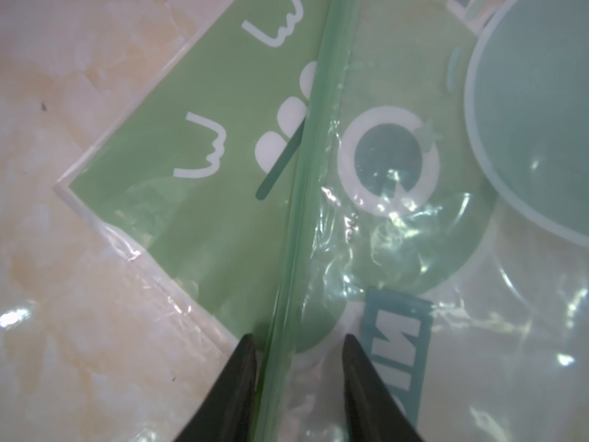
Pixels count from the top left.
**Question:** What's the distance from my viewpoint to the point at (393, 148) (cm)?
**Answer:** about 9.9 cm

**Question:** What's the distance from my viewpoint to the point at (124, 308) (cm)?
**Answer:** about 10.2 cm

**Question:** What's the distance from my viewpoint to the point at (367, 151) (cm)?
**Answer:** about 10.0 cm

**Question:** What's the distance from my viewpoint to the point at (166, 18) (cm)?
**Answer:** about 10.6 cm

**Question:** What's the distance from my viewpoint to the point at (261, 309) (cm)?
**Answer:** about 10.1 cm

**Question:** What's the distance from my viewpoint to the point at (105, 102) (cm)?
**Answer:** about 10.5 cm

